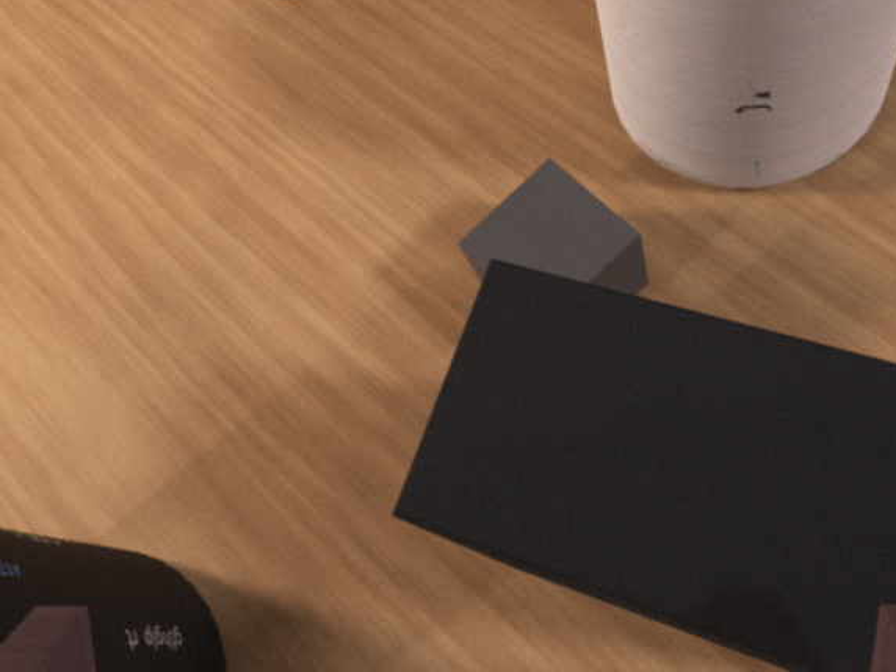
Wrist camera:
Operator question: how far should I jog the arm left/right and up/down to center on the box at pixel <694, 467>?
To aim the arm at the box at pixel <694, 467>, jog it 0.029 m to the right and 0.012 m up.
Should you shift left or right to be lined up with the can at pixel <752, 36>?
The lateral correction needed for the can at pixel <752, 36> is to the right.
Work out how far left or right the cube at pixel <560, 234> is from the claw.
Measured sideways from the fingers, the position of the cube at pixel <560, 234> is 0.017 m to the right.
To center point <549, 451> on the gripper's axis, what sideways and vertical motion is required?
To line the gripper up with point <549, 451>, it should move 0.009 m to the right and 0.012 m up.
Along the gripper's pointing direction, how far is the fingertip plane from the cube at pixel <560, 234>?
Counting only the direction the gripper points, the cube at pixel <560, 234> is ahead of the jaw tips by 0.121 m.
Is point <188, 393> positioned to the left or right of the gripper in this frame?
To bring the tool in line with point <188, 393>, nudge it left.
